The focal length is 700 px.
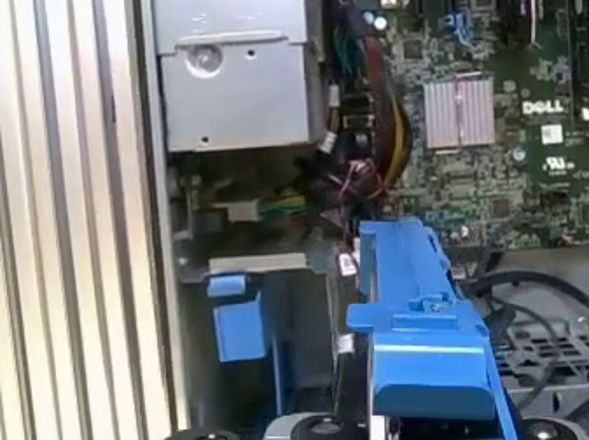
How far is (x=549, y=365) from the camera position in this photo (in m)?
0.413

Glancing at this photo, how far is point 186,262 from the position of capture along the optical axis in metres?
0.338

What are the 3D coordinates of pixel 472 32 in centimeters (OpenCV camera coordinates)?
(11.6, -12.2, 43.6)

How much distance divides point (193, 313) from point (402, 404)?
0.802ft

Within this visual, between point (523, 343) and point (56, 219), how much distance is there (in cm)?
33.9

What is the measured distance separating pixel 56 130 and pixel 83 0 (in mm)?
93

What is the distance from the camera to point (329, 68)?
441 millimetres

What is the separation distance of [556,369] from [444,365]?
0.331 meters

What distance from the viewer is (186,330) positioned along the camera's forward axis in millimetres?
337

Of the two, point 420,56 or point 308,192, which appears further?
point 420,56

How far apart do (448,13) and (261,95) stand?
18.3 cm

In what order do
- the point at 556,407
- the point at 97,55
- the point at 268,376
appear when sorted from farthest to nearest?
1. the point at 97,55
2. the point at 268,376
3. the point at 556,407

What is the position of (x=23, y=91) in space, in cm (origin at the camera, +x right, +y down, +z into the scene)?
(-19.1, -9.1, 50.3)

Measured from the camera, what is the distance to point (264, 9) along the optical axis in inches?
11.97

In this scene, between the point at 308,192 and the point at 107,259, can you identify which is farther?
the point at 107,259

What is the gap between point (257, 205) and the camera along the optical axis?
1.270 ft

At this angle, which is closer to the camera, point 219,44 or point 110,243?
point 219,44

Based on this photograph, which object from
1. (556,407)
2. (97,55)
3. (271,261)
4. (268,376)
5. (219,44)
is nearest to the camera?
(219,44)

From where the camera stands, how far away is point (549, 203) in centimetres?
44.9

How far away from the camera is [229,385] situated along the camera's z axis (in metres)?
0.409

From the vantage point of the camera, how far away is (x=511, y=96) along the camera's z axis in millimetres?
441

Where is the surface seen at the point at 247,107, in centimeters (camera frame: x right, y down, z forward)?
(-2.1, -5.1, 31.2)

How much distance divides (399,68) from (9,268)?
12.42 inches
